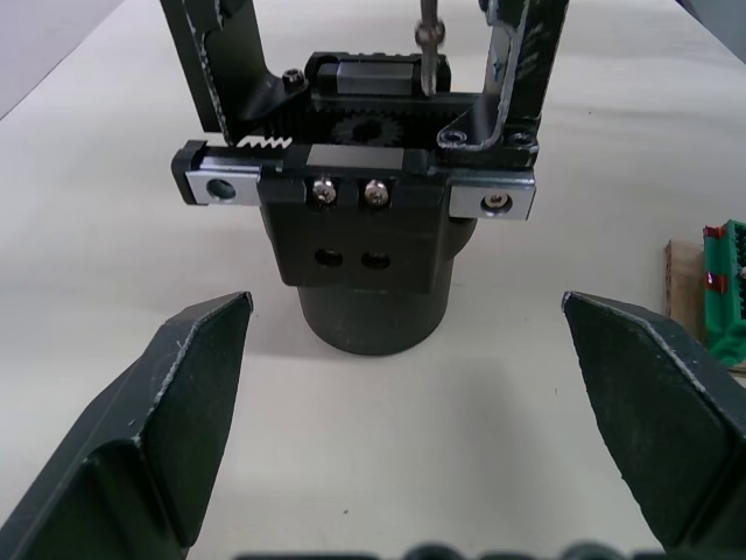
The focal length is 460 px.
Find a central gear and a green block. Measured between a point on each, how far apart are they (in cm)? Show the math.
Central gear: pixel (358, 128), depth ≈ 9.8 cm
Green block: pixel (726, 251), depth ≈ 13.1 cm
Offset across the image ≈ 10.8 cm
Depth offset = 13.1 - 9.8 = 3.3 cm
Straight-line distance = √(offset across the image² + depth offset²) = √(10.8² + 3.3²) = 11.3 cm
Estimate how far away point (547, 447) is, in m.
0.10
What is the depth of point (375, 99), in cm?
10.0
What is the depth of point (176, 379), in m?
0.07
